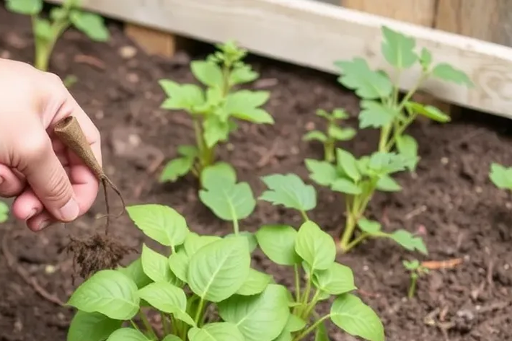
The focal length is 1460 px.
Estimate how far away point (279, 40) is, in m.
1.524
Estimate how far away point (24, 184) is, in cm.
114.7
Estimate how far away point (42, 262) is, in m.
1.354
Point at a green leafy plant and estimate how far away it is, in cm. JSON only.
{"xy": [389, 125], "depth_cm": 135.0}
